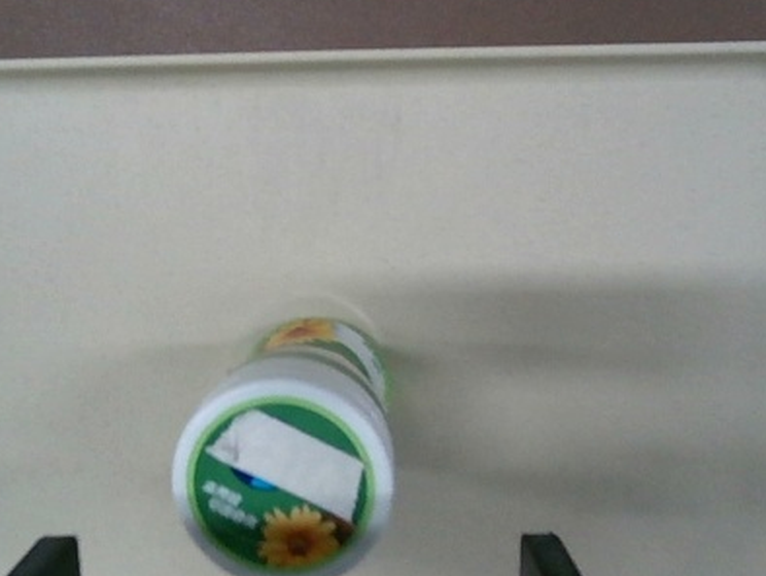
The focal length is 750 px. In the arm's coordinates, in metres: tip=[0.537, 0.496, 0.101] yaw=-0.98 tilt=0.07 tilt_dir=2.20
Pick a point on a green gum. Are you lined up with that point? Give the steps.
Green gum: at (286, 471)
Where the gripper would land: (313, 508)
Offset right in the image ≈ -0.006 m
Offset up in the image ≈ 0.009 m
Image right, in the arm's axes = (cos(yaw), sin(yaw)) = (cos(-0.98), sin(-0.98)) = (0.557, -0.830)
Image up, in the arm's axes = (-sin(yaw), cos(yaw)) = (0.830, 0.557)
Move = offset right × image right + offset up × image up = -0.006 × (0.557, -0.830) + 0.009 × (0.830, 0.557) = (0.004, 0.010) m
New position = tip + move = (0.537, 0.496) + (0.004, 0.010) = (0.541, 0.506) m
Length of the move = √(0.004² + 0.010²) = 0.011 m
Lined up (within 0.02 m)? 0.011 < 0.02, so yes
